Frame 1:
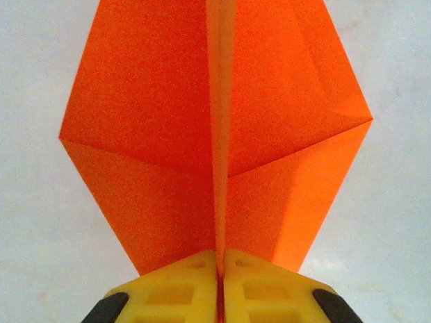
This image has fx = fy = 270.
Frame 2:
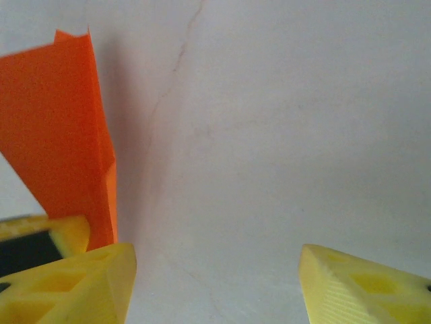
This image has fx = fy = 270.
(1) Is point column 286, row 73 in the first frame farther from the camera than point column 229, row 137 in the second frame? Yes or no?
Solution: no
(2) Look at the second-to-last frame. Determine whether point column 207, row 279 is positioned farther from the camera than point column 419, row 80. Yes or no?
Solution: no
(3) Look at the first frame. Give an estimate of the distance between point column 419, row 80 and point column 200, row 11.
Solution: about 4.0 inches
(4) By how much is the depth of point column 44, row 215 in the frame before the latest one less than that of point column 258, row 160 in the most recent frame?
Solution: 1.0 inches
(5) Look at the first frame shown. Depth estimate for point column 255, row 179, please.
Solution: about 4.6 inches
